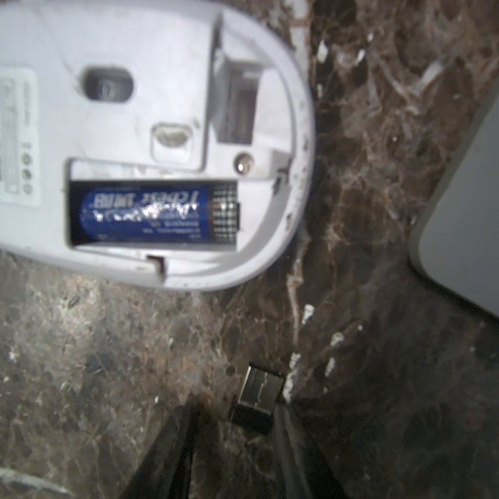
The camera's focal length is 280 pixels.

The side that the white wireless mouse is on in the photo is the left.
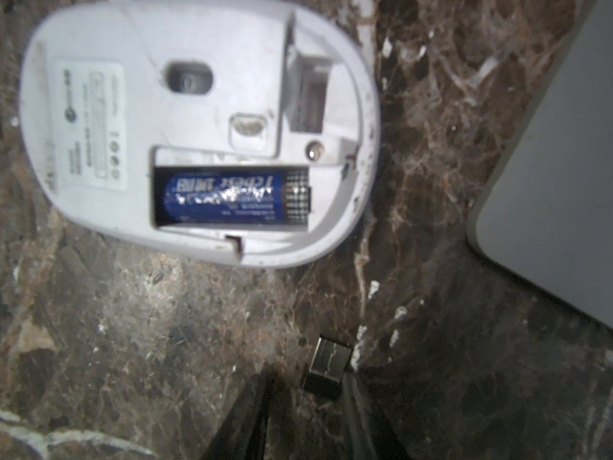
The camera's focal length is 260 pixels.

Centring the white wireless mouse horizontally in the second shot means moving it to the right.
